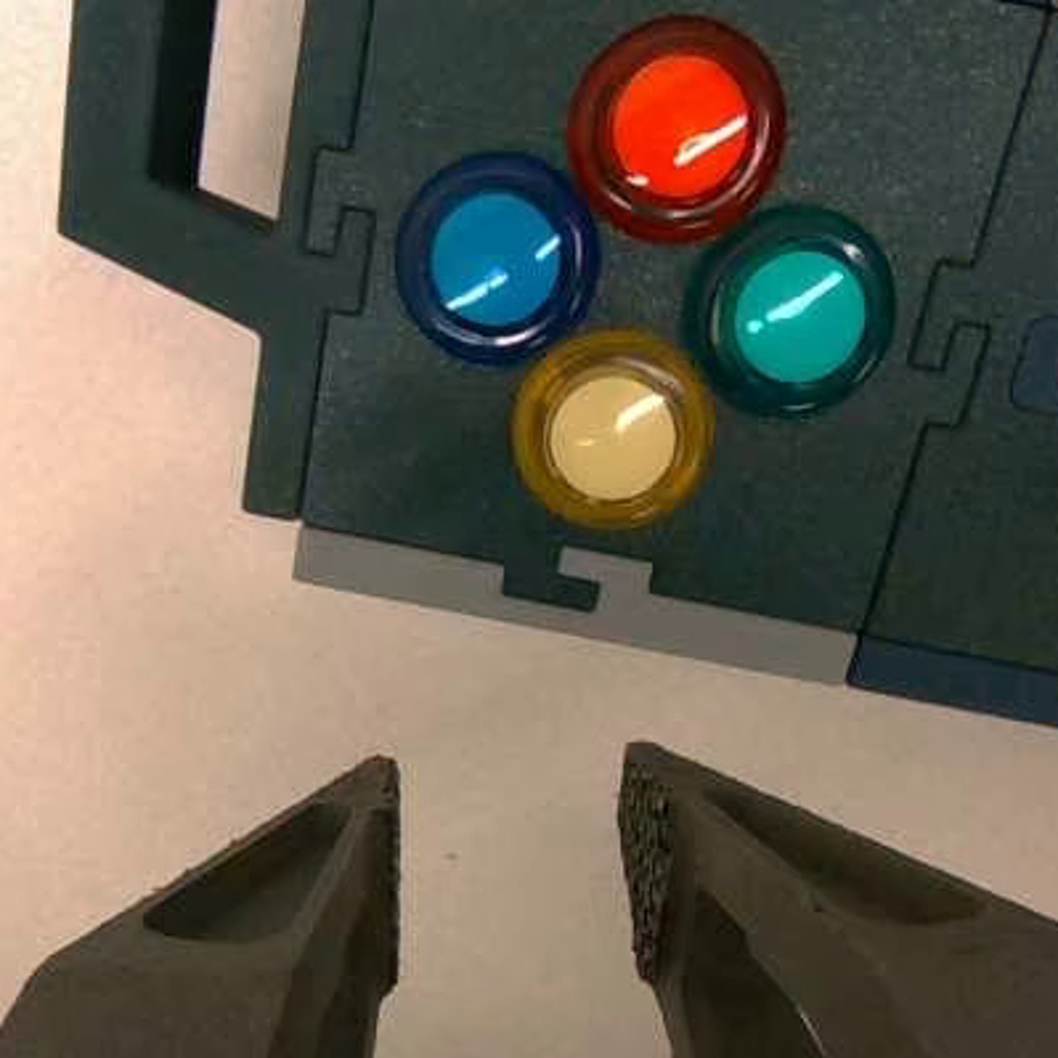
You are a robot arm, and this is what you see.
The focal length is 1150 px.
Edge to edge, how wide is the blue button in m? Reply in plain English. Just about 0.031 metres.
How far should the jaws open to grab the orange-red in m? Reply in plain English. About 0.032 metres across.
